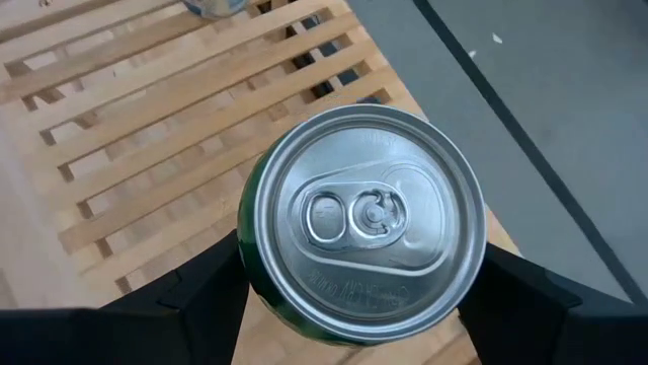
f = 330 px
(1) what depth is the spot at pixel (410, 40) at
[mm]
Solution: 1479 millimetres.
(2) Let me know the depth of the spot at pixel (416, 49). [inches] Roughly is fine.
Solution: Approximately 58 inches.
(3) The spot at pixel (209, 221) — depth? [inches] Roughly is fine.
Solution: Roughly 8 inches from the viewpoint.
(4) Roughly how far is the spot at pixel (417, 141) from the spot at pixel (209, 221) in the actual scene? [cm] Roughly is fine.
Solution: roughly 16 centimetres
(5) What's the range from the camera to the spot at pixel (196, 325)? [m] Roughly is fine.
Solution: 0.07 metres or so.
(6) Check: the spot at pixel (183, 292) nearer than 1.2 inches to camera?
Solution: no
